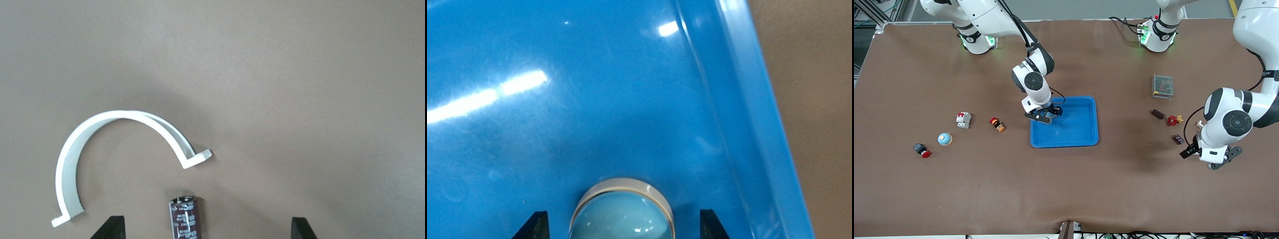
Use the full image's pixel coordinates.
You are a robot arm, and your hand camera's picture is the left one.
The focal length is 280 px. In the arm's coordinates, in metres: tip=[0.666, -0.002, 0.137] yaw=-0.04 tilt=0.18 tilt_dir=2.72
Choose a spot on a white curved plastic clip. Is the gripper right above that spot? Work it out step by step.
White curved plastic clip: pixel (77, 143)
Spot straight below the gripper: (237, 181)
Offset right in the picture ≈ -0.178 m
Offset up in the picture ≈ 0.042 m
Picture right, in the arm's axes = (cos(yaw), sin(yaw)) = (cos(-0.04), sin(-0.04)) = (0.999, -0.040)
Picture up, in the arm's axes = (-sin(yaw), cos(yaw)) = (0.040, 0.999)
Move = offset right × picture right + offset up × picture up = -0.178 × (0.999, -0.040) + 0.042 × (0.040, 0.999) = (-0.176, 0.049) m
Goal = tip + move = (0.666, -0.002) + (-0.176, 0.049) = (0.490, 0.047) m
Length of the move = √((-0.176)² + 0.049²) = 0.183 m
Lined up (within 0.02 m)? 0.183 ≥ 0.02, so no
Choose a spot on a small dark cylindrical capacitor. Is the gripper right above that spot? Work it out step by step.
Small dark cylindrical capacitor: pixel (184, 221)
Spot straight below the gripper: (237, 181)
Offset right in the picture ≈ -0.052 m
Offset up in the picture ≈ -0.037 m
Picture right, in the arm's axes = (cos(yaw), sin(yaw)) = (cos(-0.04), sin(-0.04)) = (0.999, -0.040)
Picture up, in the arm's axes = (-sin(yaw), cos(yaw)) = (0.040, 0.999)
Move = offset right × picture right + offset up × picture up = -0.052 × (0.999, -0.040) + (-0.037) × (0.040, 0.999) = (-0.053, -0.035) m
Goal = tip + move = (0.666, -0.002) + (-0.053, -0.035) = (0.613, -0.037) m
Length of the move = √((-0.053)² + (-0.035)²) = 0.064 m
Lined up (within 0.02 m)? 0.064 ≥ 0.02, so no
